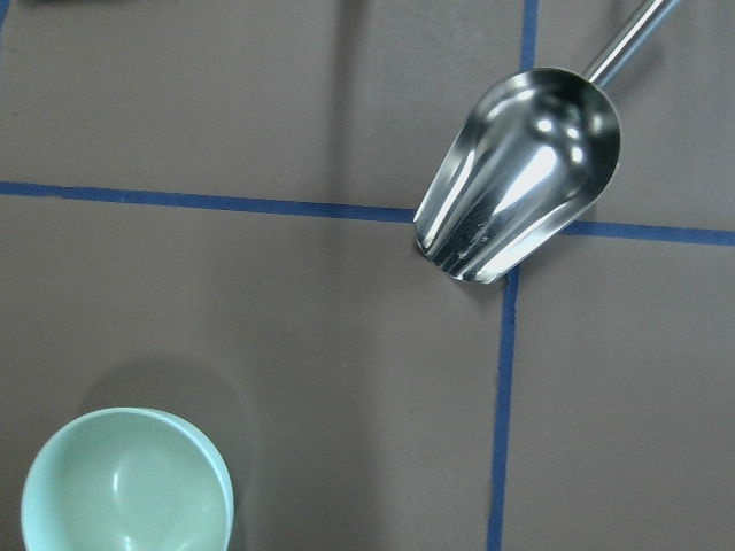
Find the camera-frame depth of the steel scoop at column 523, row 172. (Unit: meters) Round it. 0.35 m
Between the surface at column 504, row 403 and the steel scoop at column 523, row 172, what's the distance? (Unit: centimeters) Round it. 16 cm
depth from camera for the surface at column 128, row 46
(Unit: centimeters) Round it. 40 cm
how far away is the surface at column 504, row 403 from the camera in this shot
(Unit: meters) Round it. 0.37 m
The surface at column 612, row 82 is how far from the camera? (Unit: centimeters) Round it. 37 cm
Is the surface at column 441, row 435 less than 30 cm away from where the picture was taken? no
